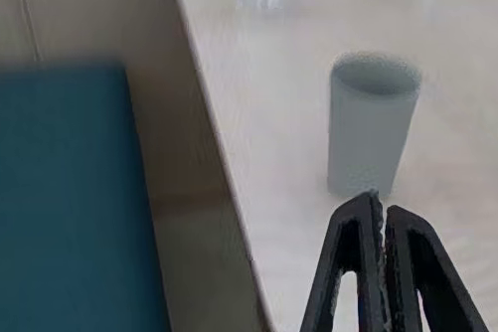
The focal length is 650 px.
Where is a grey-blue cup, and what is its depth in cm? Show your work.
Pixel: (375, 79)
Edge pixels: (329, 123), (409, 126)
Size in the image = √((409 - 329)² + (126 - 123)²) = 80 px
Actual size ≈ 6.7 cm
Distance = focal length · actual size / size in the image = 650 · 6.7 / 80 = 54.4 cm
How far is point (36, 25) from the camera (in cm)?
128.2
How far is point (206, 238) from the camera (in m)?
1.588
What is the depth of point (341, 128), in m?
0.536
